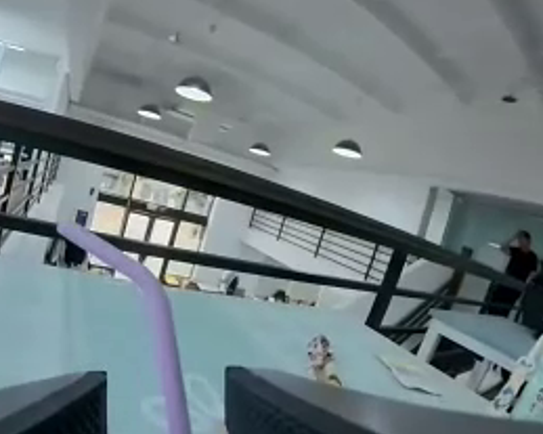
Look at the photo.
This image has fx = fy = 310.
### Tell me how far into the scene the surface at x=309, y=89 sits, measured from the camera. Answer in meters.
6.11 metres

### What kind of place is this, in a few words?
Bright indoor space with high ceiling

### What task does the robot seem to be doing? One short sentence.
It's not clear from this one frame, but the gripper seems to be working over a light blue-green tabletop.

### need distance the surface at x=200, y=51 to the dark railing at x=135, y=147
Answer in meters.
5.53 metres

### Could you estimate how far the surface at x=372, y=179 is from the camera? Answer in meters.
6.61 metres

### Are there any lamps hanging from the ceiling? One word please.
Yes

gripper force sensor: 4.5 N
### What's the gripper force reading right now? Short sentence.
The gripper force reads 4.5 N.

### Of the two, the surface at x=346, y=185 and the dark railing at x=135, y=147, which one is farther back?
The surface at x=346, y=185

